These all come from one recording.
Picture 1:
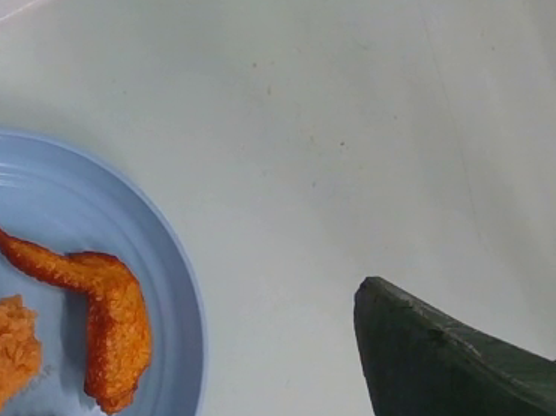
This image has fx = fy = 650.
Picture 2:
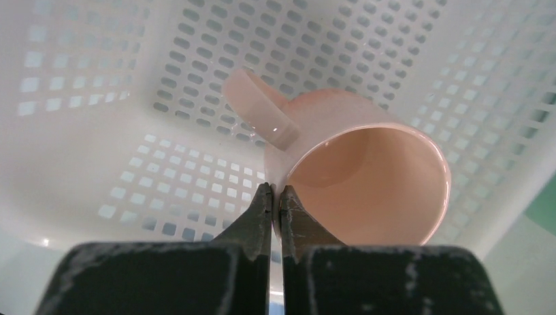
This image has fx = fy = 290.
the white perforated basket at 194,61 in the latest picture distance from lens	8.0 inches
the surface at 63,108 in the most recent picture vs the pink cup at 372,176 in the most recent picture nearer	the surface at 63,108 in the most recent picture
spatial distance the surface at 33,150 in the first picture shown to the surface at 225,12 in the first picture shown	6.1 inches
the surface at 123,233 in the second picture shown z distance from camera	5.5 inches
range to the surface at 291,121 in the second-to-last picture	15.7 inches
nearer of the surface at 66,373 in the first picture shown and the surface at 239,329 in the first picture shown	the surface at 66,373 in the first picture shown
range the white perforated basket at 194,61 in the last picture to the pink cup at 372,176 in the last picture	5.7 inches
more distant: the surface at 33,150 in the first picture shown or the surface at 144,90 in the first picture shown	the surface at 144,90 in the first picture shown
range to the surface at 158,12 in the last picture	7.3 inches
